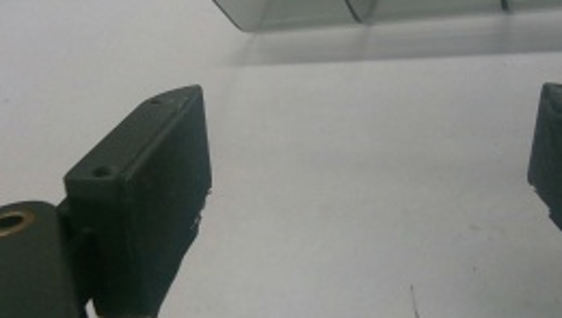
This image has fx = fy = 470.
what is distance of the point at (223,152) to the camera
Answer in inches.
8.2 in

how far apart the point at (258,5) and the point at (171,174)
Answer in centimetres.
13.2 cm

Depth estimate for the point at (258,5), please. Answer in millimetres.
199 mm

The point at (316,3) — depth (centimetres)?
18.8 cm

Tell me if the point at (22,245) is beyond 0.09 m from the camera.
No

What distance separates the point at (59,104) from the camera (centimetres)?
28.5 cm

